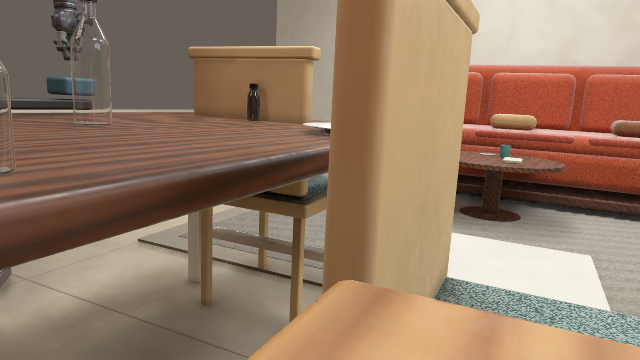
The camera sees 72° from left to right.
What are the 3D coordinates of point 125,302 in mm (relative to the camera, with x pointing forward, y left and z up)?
(1736, 763, -481)

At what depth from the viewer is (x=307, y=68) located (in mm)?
1376

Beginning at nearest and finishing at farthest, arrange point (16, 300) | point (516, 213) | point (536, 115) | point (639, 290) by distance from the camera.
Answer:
1. point (16, 300)
2. point (639, 290)
3. point (516, 213)
4. point (536, 115)

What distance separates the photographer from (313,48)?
1351 millimetres

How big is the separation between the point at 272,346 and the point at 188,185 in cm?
30.8

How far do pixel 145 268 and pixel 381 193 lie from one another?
195.3cm

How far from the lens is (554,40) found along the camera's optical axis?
4.907 m

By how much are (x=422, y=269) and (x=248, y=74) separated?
1.066 m

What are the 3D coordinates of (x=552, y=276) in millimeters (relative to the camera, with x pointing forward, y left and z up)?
(2107, -1107, -460)

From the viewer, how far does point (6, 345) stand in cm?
141.2

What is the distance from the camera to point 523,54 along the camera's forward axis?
16.599ft

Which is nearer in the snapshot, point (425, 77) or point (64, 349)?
point (425, 77)

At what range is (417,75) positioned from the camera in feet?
1.436

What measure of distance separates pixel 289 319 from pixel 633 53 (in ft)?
16.058

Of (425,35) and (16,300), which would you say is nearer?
(425,35)

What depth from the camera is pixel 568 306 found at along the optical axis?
2.274 feet

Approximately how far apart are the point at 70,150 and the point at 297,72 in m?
0.907

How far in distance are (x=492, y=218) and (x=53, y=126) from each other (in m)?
2.951

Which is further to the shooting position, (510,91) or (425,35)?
(510,91)

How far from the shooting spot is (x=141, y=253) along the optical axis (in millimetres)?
2267

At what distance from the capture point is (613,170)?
11.102 ft

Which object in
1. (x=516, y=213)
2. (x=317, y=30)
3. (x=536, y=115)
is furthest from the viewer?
(x=317, y=30)

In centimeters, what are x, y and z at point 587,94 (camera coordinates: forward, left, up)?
(418.7, -253.1, 80.9)
